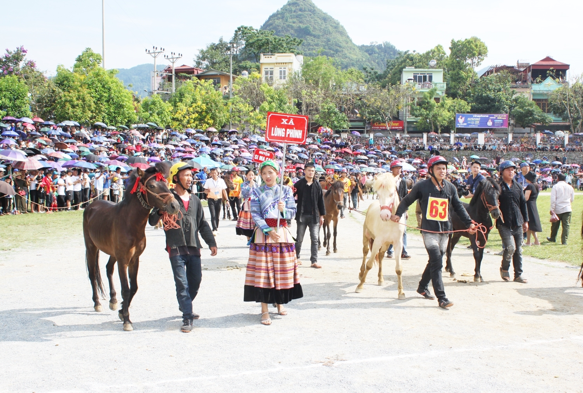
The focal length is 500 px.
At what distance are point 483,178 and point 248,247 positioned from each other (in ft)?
18.9

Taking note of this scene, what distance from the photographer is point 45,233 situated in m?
14.0

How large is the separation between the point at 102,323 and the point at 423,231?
14.7ft

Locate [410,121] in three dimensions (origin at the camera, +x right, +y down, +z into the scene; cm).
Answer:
(1445, -908, 6031)

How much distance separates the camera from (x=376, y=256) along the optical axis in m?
8.16

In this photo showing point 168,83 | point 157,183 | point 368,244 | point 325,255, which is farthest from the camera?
point 168,83

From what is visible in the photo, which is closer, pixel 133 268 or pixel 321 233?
pixel 133 268

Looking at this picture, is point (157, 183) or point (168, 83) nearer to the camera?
point (157, 183)

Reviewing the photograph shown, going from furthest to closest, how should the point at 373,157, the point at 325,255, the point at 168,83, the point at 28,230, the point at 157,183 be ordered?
the point at 168,83 > the point at 373,157 > the point at 28,230 > the point at 325,255 > the point at 157,183

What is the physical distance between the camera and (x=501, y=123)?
5366 cm

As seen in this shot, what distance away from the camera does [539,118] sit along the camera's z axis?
5684 cm

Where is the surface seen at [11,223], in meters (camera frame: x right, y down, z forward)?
(-8.97, 0.87, 15.95)

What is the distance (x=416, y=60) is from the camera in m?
74.6

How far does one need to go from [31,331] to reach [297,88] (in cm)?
5468

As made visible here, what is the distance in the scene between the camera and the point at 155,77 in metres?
70.4

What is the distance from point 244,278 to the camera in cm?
879

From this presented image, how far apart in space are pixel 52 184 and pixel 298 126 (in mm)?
16078

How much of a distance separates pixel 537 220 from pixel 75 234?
40.1ft

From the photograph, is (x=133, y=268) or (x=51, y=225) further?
(x=51, y=225)

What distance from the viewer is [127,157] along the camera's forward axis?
24531 mm

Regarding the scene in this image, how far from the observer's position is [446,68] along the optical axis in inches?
2749

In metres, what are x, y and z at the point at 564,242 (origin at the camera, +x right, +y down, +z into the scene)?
(6.97, 1.17, 12.67)

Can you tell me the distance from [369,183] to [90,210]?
180 inches
